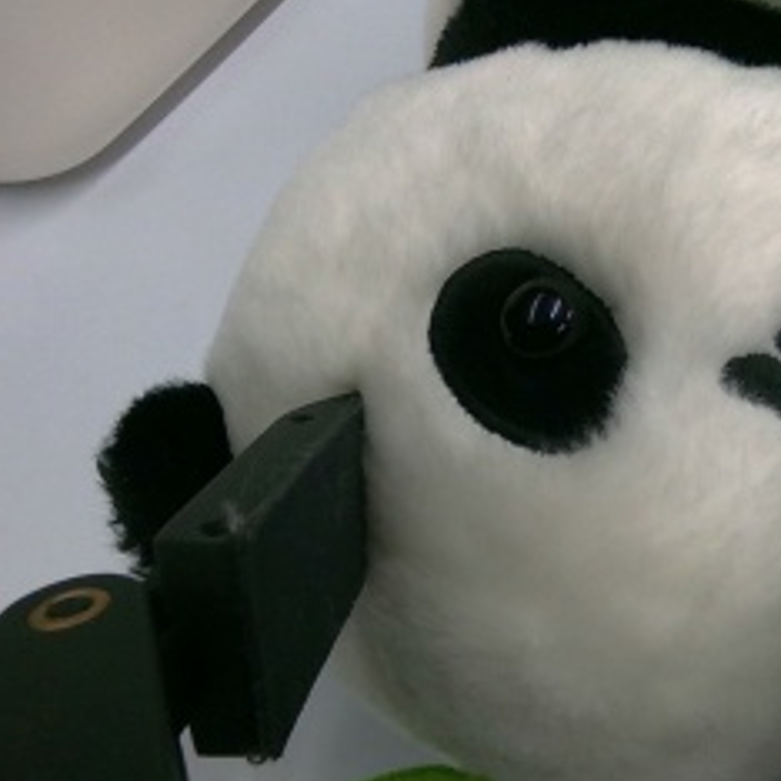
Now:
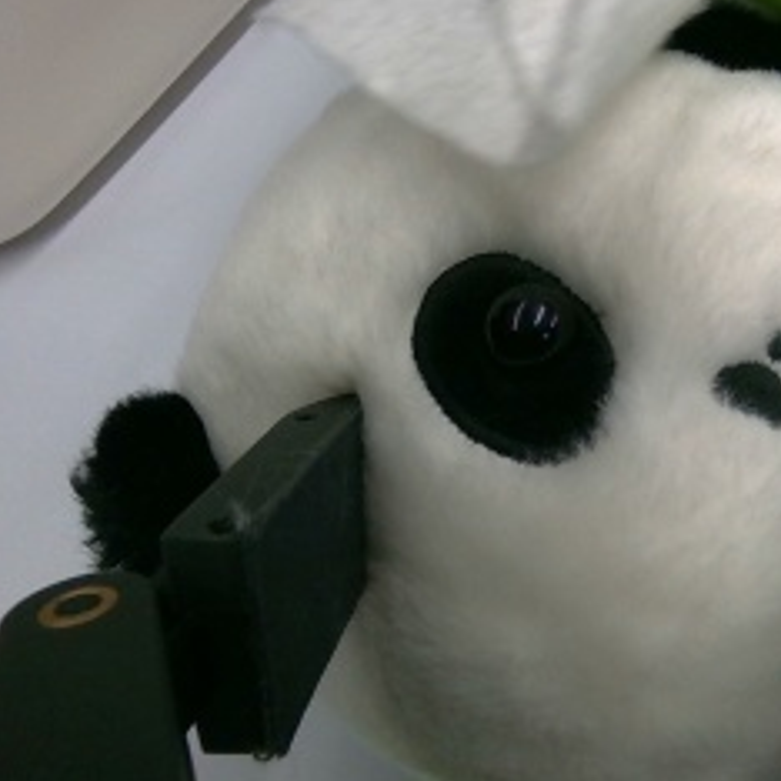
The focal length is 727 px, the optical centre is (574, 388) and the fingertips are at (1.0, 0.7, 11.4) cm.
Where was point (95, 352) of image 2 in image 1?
[139, 298]
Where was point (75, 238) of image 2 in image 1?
[125, 176]
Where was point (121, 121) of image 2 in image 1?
[176, 63]
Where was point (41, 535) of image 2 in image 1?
[72, 511]
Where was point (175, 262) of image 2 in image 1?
[222, 210]
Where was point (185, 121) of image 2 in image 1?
[235, 70]
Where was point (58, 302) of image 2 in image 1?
[105, 242]
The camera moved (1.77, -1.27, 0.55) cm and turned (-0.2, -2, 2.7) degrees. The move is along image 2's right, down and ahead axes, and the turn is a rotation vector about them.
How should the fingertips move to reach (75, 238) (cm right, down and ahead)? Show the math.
In image 1: (125, 176)
Lens distortion: small
Corrected for the turn = (125, 176) rotated by (0.2, 2, -2.7) degrees = (150, 198)
Parallax in x = 150 - 75 = 75 px
Pixels from centre = 150 - 574 = -424 px
Depth = (focal length * move right - pixels from centre * move ahead) / parallax = (727 * 1.77 - (-424) * 0.55) / 75 = (1286.79 - (-233.2)) / 75 = 1519.99 / 75 = 20.3 cm
Right of the camera: about -14.1 cm
Down from the camera: about -4.2 cm
Offset = (right, down, depth) - fingertips = (-14.1, -4.2, 20.3) - (1.0, 0.7, 11.4) = (-15.1, -4.9, 8.9) cm
Between the fingers? no
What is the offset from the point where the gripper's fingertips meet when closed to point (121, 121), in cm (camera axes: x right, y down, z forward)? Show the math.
In image 1: (176, 63)
Lens distortion: small
Corrected for the turn = (176, 63) rotated by (0.2, 2, -2.7) degrees = (193, 84)
Parallax in x = 193 - 121 = 72 px
Pixels from centre = 193 - 574 = -381 px
Depth = (focal length * move right - pixels from centre * move ahead) / parallax = (727 * 1.77 - (-381) * 0.55) / 72 = (1286.79 - (-209.55)) / 72 = 1496.34 / 72 = 20.8 cm
Right of the camera: about -13.1 cm
Down from the camera: about -7.7 cm
Offset = (right, down, depth) - fingertips = (-13.1, -7.7, 20.8) - (1.0, 0.7, 11.4) = (-14.1, -8.4, 9.4) cm
Between the fingers? no
